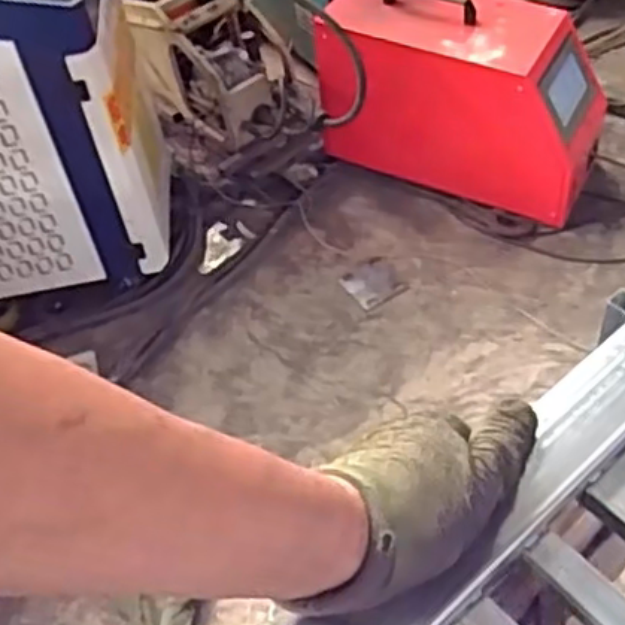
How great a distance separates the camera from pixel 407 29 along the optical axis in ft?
5.78

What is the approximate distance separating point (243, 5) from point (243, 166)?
0.34 metres

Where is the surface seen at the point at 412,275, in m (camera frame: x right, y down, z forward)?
(0.201, -0.075, 1.795)

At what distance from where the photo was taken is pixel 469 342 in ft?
5.47

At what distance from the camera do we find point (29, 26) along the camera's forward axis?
1.35 m

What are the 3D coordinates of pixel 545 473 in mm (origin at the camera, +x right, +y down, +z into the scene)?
(132, 90, 510)

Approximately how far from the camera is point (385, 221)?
190.6 centimetres

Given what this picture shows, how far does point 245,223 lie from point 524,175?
1.978 ft

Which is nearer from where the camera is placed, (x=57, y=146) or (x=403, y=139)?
(x=57, y=146)

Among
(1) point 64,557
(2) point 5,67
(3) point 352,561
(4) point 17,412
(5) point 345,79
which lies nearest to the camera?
(4) point 17,412

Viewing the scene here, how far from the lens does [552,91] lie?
1709 millimetres

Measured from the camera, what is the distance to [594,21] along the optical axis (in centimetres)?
234.7

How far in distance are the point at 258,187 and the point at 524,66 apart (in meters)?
0.65

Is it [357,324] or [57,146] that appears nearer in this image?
[57,146]

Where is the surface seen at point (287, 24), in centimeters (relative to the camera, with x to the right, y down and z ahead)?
(-6.3, -68.5, 208.3)

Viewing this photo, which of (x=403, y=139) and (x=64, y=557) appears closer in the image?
(x=64, y=557)

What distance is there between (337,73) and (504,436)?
151.3cm

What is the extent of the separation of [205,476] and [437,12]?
1573 mm

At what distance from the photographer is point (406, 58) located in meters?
1.75

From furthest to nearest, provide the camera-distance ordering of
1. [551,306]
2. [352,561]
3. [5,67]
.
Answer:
[551,306]
[5,67]
[352,561]

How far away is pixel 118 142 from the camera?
1.54 meters

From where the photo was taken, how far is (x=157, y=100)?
2.02 metres

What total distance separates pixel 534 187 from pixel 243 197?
0.63m
